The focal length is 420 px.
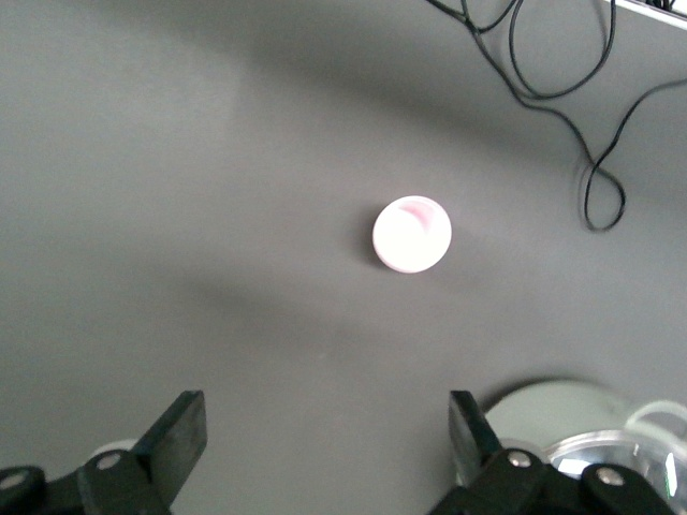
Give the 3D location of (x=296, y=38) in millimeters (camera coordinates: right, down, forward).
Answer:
(-58, -260, 485)

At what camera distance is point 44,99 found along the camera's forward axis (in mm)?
502

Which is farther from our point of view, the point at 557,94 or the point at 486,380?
the point at 486,380

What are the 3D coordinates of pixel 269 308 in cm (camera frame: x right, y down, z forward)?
(-9.6, 6.2, 52.3)

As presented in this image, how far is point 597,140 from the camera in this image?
48.7 centimetres

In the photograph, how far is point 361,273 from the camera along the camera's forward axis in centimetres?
51.5

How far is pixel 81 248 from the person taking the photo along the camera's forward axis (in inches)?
20.57

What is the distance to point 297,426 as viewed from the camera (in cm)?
54.1

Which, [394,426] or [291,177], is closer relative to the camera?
[291,177]

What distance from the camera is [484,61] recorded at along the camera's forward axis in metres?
0.481

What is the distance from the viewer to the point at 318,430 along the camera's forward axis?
541 mm

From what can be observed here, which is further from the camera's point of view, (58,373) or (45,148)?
(58,373)

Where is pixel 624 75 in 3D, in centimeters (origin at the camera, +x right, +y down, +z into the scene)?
(32.3, -21.3, 47.8)

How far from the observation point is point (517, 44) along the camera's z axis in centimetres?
47.7

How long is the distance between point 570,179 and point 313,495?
0.519 meters

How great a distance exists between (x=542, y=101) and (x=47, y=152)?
1.980ft

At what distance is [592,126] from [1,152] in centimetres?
71.9

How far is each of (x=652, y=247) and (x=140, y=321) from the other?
0.644 m

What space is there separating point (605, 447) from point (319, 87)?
512 mm

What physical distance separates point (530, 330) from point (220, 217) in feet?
1.347

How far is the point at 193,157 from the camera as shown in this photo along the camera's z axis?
50.4 cm
